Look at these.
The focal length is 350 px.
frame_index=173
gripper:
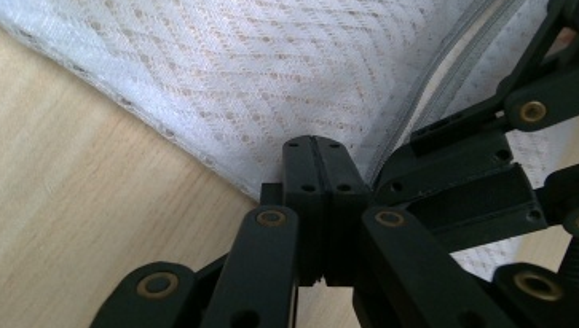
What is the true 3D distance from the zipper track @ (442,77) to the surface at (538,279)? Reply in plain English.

A string stretched from the zipper track @ (442,77) to the surface at (538,279) would measure 9.6 cm.

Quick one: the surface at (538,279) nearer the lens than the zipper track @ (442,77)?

Yes

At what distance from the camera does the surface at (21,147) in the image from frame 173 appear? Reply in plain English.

Along the camera's viewing axis, the surface at (21,147) in the image from frame 173 is 8.3 cm out.

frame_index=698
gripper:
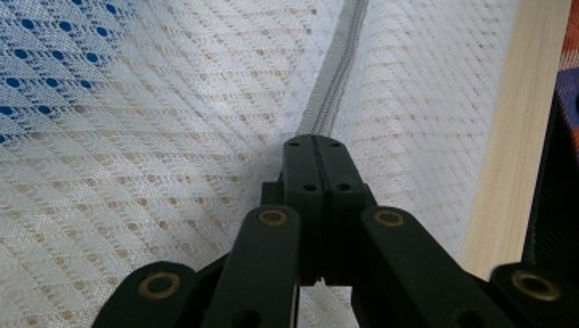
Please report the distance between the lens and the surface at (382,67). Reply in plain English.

The depth of the surface at (382,67) is 12.9 cm.

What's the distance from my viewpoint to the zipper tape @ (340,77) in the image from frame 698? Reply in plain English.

The picture puts the zipper tape @ (340,77) in the image from frame 698 at a depth of 12.3 cm.

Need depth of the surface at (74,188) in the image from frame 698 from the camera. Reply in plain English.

The surface at (74,188) in the image from frame 698 sits 8.8 cm from the camera.

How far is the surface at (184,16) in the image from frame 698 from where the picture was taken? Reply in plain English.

Looking through the camera, the surface at (184,16) in the image from frame 698 is about 10.4 cm away.

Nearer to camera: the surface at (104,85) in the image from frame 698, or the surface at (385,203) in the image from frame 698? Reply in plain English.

From the camera's viewpoint, the closer of the surface at (104,85) in the image from frame 698 and the surface at (385,203) in the image from frame 698 is the surface at (104,85) in the image from frame 698.

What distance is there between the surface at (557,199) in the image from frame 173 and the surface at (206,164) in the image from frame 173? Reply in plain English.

Between the surface at (557,199) in the image from frame 173 and the surface at (206,164) in the image from frame 173, the distance is 9.6 cm.

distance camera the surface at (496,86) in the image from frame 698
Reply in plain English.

The z-distance from the camera to the surface at (496,86) in the image from frame 698 is 15.1 cm.

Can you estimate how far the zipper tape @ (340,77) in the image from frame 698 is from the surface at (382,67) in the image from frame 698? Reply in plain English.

The actual distance between the surface at (382,67) in the image from frame 698 and the zipper tape @ (340,77) in the image from frame 698 is close to 1.8 cm.

